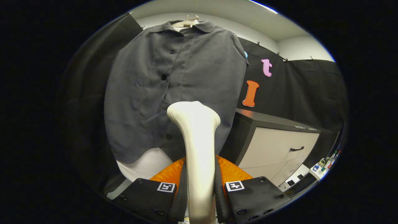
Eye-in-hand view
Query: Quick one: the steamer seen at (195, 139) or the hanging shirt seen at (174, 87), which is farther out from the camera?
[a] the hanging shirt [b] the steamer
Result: a
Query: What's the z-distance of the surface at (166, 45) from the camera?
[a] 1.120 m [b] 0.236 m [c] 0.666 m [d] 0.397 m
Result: b
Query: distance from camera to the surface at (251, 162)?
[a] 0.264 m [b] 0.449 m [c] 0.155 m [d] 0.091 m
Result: a
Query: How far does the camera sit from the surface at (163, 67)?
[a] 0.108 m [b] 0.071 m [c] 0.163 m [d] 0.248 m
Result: d
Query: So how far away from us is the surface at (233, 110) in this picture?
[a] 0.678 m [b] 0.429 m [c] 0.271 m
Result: c
